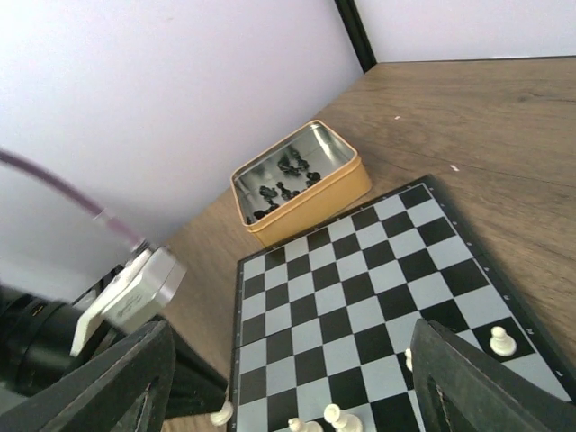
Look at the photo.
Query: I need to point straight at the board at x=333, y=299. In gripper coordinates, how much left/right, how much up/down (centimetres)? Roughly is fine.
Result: The alignment correction needed for the board at x=333, y=299 in the gripper frame is 4 centimetres to the right and 16 centimetres down.
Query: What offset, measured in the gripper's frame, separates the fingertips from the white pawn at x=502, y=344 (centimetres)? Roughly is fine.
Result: 15 centimetres to the right, 12 centimetres down and 12 centimetres forward, gripper frame.
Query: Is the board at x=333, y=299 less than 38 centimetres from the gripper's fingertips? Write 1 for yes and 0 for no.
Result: 1
